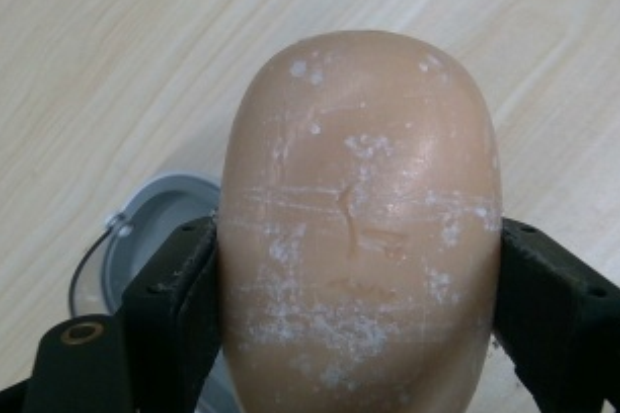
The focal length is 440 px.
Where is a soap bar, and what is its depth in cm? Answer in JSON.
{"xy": [359, 219], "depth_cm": 7.4}
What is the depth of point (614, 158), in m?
0.200
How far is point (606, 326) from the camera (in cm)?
6.7
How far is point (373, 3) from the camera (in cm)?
22.0
